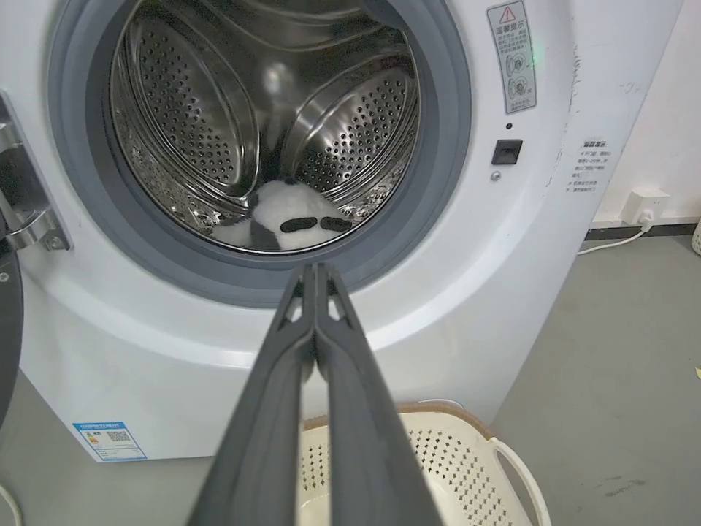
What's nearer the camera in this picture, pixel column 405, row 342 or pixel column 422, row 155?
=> pixel column 422, row 155
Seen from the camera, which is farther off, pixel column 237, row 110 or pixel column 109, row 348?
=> pixel column 237, row 110
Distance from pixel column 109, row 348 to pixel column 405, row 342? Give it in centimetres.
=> 32.7 cm
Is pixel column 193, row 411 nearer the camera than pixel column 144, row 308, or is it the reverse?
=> pixel column 144, row 308
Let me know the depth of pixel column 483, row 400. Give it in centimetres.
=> 51.4 cm
